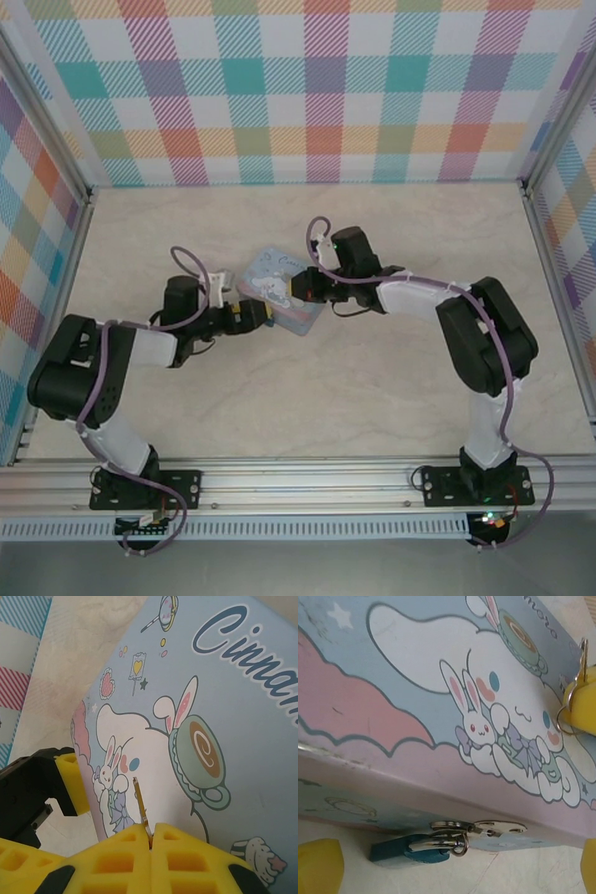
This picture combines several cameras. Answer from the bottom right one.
end effector centering move for the hasp near (487, 828): Right 0.9 cm, up 0.1 cm
the hasp near (487, 828) along-axis offset from fingertips: 1.1 cm
side offset from the fingertips to the padlock near (404, 848): Left 2.2 cm
